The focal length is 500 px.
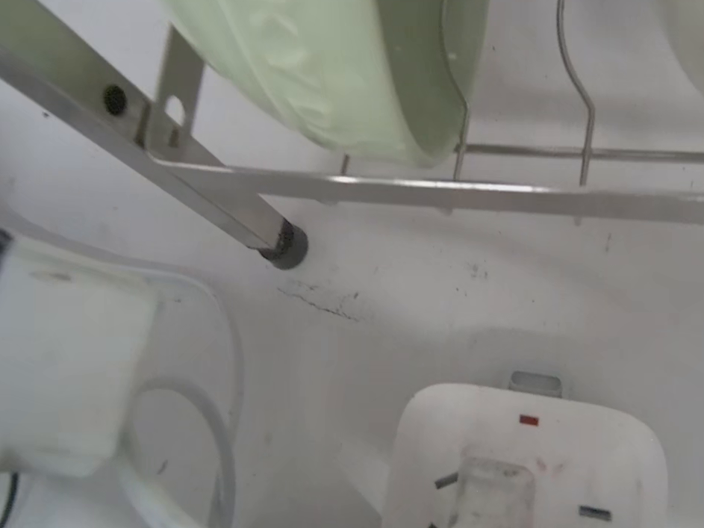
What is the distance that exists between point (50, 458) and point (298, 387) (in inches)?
4.38

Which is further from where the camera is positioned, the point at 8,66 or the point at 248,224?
the point at 248,224

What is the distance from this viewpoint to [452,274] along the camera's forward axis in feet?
0.59

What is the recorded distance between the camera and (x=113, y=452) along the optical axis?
0.08 meters

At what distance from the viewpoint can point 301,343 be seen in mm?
190

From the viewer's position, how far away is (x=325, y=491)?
0.17 meters

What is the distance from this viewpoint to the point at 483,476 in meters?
0.13

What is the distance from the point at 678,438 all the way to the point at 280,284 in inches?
5.77

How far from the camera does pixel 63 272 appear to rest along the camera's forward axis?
0.08 metres

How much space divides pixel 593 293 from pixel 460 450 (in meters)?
0.07

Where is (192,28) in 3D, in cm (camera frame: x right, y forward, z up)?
(-2.6, 8.9, 3.6)

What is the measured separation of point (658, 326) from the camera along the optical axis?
0.15m

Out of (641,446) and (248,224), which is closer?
(641,446)

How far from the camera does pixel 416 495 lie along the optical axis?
0.14 m

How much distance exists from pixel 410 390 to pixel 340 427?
0.03 metres

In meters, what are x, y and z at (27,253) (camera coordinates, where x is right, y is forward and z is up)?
(-0.046, 0.078, 0.001)

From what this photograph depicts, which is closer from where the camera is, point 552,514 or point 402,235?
point 552,514

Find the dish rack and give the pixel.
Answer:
(607, 202)
